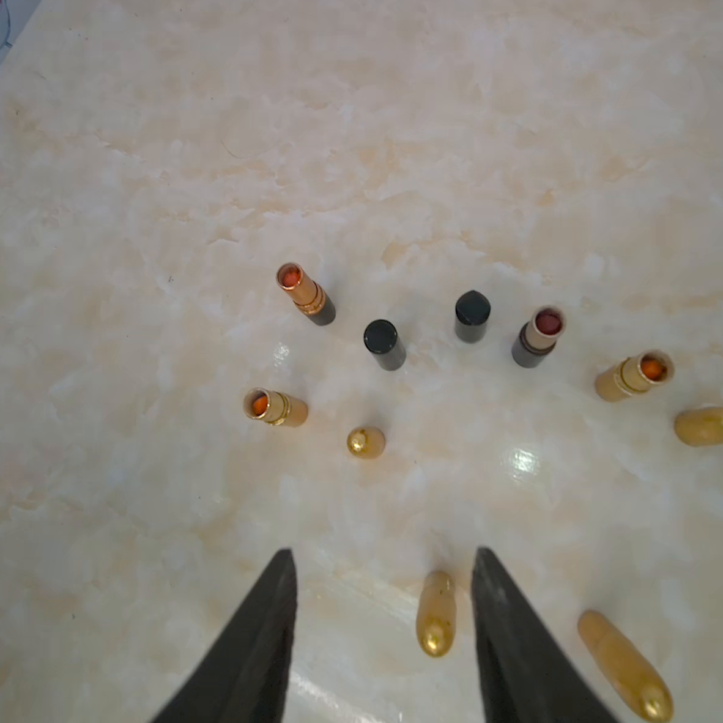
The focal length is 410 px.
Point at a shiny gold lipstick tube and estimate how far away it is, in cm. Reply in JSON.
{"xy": [642, 372], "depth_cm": 21.0}
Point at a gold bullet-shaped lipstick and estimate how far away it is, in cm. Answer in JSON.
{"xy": [307, 293], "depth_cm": 25.3}
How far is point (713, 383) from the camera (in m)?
0.250
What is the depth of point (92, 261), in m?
0.351
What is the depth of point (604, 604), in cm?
22.9
